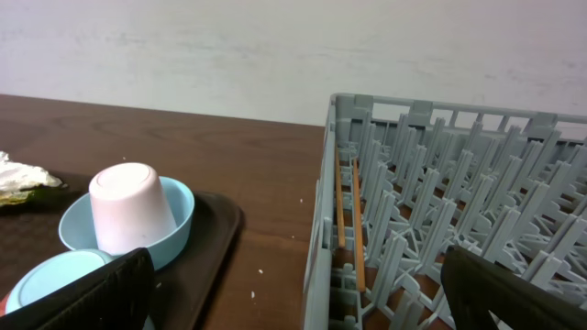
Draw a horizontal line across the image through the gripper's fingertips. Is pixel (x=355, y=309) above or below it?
below
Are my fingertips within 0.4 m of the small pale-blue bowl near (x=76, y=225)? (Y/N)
Y
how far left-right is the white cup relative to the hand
left by 0.136 m
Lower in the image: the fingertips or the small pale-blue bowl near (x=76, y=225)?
the fingertips
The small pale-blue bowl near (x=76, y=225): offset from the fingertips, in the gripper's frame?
left by 0.203 m, down by 0.097 m, forward by 0.155 m
